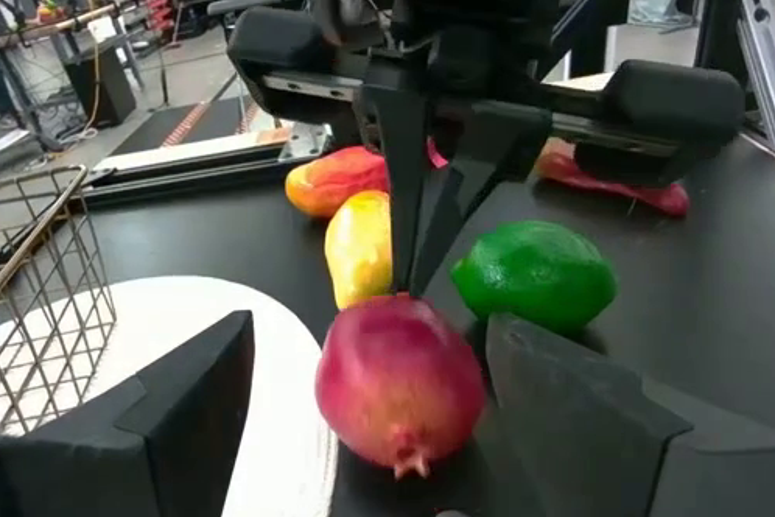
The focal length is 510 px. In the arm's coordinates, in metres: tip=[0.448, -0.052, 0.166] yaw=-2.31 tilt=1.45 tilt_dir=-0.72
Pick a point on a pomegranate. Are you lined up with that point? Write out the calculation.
Pomegranate: at (400, 380)
Going straight down, the gripper lands: below the picture
Offset right in the picture ≈ 0.006 m
Offset up in the picture ≈ 0.063 m
Picture right, in the arm's axes = (cos(yaw), sin(yaw)) = (cos(-2.31), sin(-2.31)) = (-0.674, -0.739)
Picture up, in the arm's axes = (-sin(yaw), cos(yaw)) = (0.739, -0.674)
Move = offset right * picture right + offset up * picture up = 0.006 * (-0.674, -0.739) + 0.063 * (0.739, -0.674) = (0.043, -0.047) m
New position = tip + move = (0.448, -0.052) + (0.043, -0.047) = (0.491, -0.099) m
Distance to move = sqrt(0.043^2 + (-0.047)^2) = 0.064 m
Lined up (within 0.02 m)? 0.064 >= 0.02, so no
